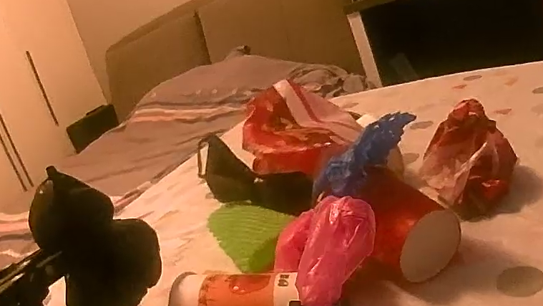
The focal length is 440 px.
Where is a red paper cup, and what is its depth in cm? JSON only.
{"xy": [418, 233], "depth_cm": 25.7}
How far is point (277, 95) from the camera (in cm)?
41.9
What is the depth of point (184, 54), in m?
2.234
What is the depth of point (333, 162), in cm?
28.1
